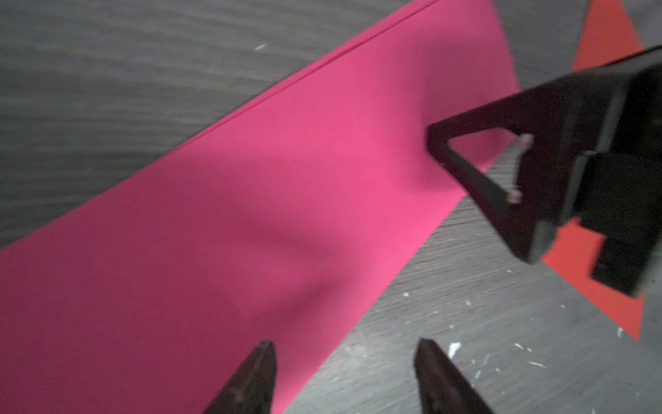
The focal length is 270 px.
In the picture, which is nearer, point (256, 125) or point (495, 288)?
point (256, 125)

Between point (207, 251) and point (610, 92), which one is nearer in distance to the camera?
point (610, 92)

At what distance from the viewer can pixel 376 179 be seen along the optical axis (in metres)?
0.14

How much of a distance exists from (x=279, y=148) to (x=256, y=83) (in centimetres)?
2.7

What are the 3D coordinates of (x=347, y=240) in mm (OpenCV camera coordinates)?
(9, 15, 130)

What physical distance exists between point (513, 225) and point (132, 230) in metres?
0.14

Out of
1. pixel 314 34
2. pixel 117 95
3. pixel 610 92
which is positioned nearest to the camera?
pixel 610 92

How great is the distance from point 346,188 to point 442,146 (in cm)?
5.6

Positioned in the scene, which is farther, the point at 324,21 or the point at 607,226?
the point at 324,21

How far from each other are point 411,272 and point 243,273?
0.09 metres

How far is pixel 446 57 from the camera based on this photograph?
16.3 centimetres

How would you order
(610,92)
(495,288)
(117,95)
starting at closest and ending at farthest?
(610,92) → (117,95) → (495,288)

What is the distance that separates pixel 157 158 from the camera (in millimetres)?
99

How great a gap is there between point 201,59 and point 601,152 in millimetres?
141

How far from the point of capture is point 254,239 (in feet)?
0.37

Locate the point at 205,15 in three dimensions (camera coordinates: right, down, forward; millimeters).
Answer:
(-49, -71, 107)

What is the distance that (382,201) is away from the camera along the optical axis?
0.14 meters

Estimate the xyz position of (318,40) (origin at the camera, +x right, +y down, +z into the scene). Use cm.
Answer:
(-0.6, -7.5, 12.7)

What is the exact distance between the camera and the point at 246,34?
11.3 cm

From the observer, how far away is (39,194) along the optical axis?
86mm

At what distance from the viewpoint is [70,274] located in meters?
0.09

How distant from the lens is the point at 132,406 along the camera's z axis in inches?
3.67

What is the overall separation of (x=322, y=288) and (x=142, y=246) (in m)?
0.07
